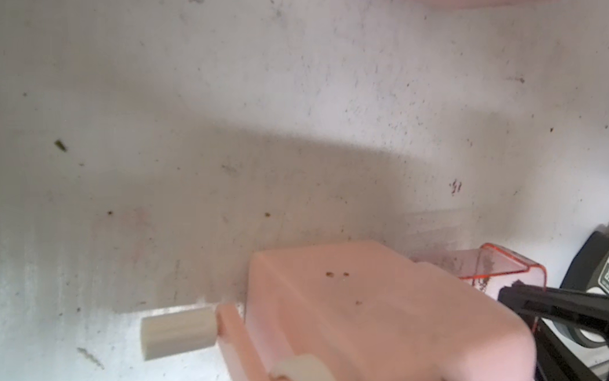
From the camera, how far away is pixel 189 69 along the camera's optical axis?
0.387 ft

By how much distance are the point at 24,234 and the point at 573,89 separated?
25.3 cm

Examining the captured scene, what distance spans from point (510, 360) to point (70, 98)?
0.420 ft

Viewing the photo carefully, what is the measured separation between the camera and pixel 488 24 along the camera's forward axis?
166 millimetres

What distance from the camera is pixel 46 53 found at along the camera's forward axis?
0.104 m

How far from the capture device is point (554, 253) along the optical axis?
0.237 meters

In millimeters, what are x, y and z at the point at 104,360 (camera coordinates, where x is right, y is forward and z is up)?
(-60, 125, -49)

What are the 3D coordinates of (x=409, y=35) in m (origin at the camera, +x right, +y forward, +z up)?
(0.041, 0.148, 0.055)

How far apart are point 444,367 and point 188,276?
0.277 ft

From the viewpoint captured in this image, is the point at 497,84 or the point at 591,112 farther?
the point at 591,112

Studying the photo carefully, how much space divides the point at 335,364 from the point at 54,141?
87mm

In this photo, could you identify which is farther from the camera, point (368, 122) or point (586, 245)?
point (586, 245)

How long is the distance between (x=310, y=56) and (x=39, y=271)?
97 millimetres

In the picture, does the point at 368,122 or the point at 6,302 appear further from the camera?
the point at 368,122

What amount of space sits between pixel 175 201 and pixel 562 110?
207 mm

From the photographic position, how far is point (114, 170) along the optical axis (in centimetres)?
11.6

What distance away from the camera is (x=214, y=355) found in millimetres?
141

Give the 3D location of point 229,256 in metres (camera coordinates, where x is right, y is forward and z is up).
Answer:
(-0.024, 0.135, -0.021)

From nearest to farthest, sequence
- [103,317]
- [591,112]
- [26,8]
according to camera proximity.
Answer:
[26,8], [103,317], [591,112]

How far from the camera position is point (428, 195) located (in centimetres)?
17.2

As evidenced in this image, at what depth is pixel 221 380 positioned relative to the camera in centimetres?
14.5

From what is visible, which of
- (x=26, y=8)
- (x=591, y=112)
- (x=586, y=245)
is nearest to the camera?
(x=26, y=8)

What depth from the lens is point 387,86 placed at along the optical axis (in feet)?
0.488
